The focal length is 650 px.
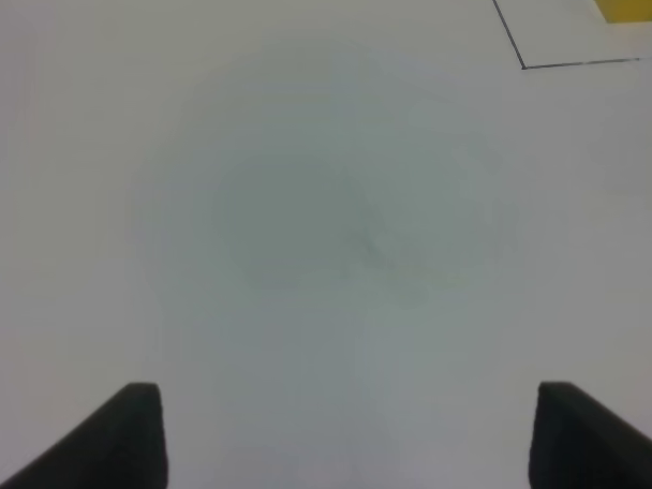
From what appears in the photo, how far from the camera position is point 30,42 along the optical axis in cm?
51.5

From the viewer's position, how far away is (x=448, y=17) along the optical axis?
550 mm

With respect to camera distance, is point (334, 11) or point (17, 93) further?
point (334, 11)

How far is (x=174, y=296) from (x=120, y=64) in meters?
0.216

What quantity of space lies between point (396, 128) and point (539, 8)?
0.198 m

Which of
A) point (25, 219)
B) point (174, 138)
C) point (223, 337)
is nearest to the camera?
point (223, 337)

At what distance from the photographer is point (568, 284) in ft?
1.301

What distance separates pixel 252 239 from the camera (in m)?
0.410

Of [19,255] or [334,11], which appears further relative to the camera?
[334,11]

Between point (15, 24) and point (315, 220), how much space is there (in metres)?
0.308

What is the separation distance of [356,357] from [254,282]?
7.8 cm

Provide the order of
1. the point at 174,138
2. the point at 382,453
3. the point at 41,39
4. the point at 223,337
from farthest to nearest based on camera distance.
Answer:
1. the point at 41,39
2. the point at 174,138
3. the point at 223,337
4. the point at 382,453

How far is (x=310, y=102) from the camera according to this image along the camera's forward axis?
486 millimetres

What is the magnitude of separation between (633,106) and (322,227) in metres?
0.263

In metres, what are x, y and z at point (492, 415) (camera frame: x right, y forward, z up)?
(0.089, 0.346, -0.091)

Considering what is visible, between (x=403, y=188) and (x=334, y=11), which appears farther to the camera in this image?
(x=334, y=11)

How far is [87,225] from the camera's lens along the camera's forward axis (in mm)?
413

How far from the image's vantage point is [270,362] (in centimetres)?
36.1

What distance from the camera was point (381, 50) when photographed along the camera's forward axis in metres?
0.523

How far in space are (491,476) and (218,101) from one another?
1.038 feet

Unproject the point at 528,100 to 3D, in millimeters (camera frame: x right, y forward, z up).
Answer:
(153, 494, 109)

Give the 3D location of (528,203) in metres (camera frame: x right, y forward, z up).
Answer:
(0.135, 0.434, 0.028)

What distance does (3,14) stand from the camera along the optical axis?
533 mm
